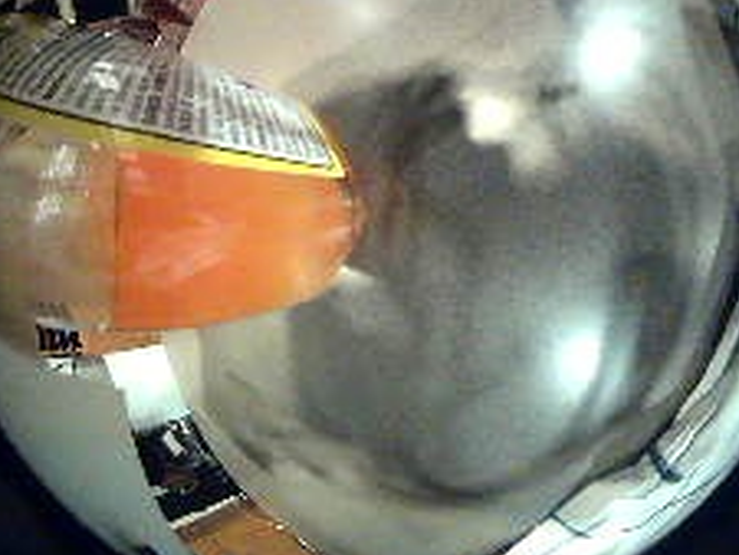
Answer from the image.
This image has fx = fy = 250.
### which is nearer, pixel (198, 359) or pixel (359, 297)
pixel (359, 297)

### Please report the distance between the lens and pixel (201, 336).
13.8 centimetres

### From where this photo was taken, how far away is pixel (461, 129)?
5.7 centimetres

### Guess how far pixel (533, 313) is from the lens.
5.9 centimetres

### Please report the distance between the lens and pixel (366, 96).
6.7 centimetres

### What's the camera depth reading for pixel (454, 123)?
5.7 centimetres

